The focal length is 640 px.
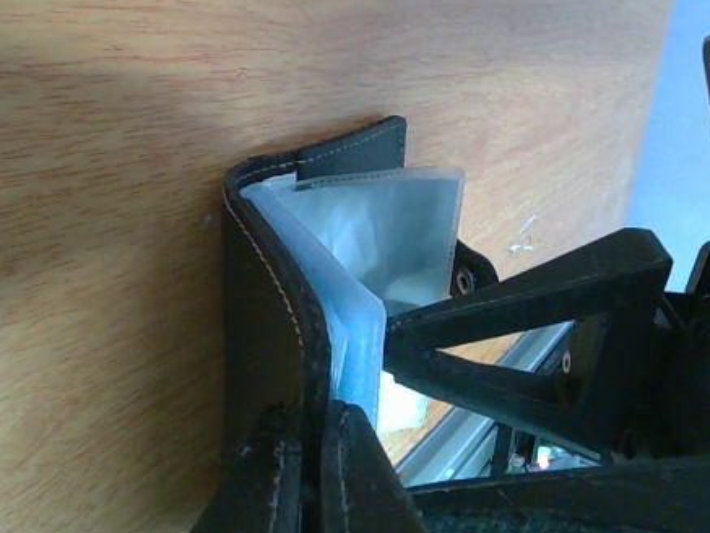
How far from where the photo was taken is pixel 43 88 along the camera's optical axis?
0.10 metres

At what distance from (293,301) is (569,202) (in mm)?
389

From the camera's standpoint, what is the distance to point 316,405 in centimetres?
8.8

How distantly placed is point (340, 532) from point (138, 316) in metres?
0.09

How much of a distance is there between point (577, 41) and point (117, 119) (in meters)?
0.32

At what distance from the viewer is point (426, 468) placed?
1.082ft

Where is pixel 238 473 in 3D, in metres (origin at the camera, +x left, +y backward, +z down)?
(0.013, -0.072, 0.023)

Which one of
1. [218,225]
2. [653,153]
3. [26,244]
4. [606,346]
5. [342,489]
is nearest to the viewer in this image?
[342,489]

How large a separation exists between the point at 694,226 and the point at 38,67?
2.413 feet

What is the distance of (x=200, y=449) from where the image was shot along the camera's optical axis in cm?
16.7

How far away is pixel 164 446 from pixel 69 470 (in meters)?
0.03

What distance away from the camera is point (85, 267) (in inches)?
4.68

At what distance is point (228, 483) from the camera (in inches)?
2.77

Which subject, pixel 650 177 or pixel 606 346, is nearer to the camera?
pixel 606 346

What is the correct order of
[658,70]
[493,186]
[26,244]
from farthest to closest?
[658,70], [493,186], [26,244]

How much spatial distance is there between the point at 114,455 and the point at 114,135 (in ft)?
0.23

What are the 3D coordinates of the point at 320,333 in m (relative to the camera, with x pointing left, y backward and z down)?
(0.005, -0.095, 0.010)

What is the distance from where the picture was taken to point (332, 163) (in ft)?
0.56

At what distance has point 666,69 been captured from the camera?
65.9 cm

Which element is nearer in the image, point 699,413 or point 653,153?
point 699,413

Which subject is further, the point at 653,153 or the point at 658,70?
the point at 653,153

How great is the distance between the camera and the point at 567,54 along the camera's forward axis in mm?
355

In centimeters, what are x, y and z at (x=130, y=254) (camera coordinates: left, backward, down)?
(4.6, -12.8, -0.2)
